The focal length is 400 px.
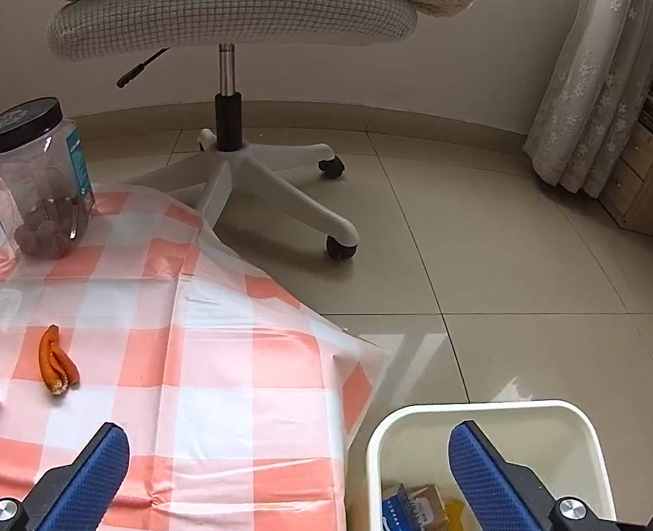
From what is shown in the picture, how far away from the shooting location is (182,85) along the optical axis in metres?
1.09

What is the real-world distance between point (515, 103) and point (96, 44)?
132.2cm

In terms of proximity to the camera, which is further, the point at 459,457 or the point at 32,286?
the point at 32,286

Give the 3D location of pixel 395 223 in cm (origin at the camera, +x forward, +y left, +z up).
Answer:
(91.2, -16.0, 9.9)

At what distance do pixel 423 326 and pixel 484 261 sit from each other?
0.901ft

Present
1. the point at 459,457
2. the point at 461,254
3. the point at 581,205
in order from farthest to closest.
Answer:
the point at 581,205, the point at 461,254, the point at 459,457

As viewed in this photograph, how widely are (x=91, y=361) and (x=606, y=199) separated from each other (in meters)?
1.58

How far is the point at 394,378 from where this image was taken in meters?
0.62

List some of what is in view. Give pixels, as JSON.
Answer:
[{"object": "white bin", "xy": [477, 412]}]

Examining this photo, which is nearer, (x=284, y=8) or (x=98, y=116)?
(x=284, y=8)

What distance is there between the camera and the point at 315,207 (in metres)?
0.73

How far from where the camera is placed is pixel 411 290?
0.76m

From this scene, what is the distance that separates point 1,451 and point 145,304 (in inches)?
7.37

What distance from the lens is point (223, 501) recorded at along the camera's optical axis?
0.724 ft

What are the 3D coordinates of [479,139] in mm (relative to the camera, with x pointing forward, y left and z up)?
(1302, -552, 463)

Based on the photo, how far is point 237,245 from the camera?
78.8 centimetres

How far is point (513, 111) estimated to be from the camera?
1.24m

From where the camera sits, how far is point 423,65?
1.13 m
